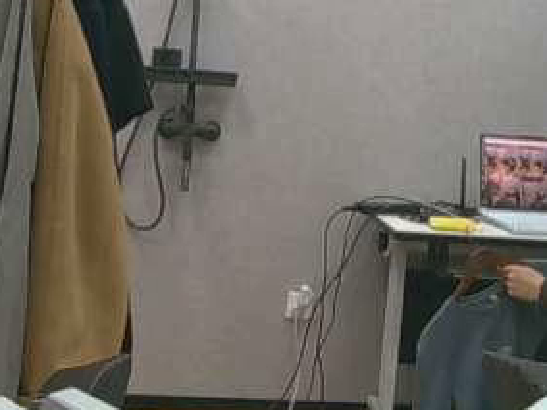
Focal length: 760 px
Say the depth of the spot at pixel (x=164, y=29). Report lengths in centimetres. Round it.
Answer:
236cm.
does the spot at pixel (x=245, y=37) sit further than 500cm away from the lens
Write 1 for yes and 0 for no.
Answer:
0
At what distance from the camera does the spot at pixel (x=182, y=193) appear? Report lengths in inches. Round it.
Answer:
96in.
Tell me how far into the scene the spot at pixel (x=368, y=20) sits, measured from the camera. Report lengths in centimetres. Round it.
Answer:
241cm.
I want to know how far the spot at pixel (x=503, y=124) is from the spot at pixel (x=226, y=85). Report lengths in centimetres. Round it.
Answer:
92cm.
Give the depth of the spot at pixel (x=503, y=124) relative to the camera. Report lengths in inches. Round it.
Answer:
98in.
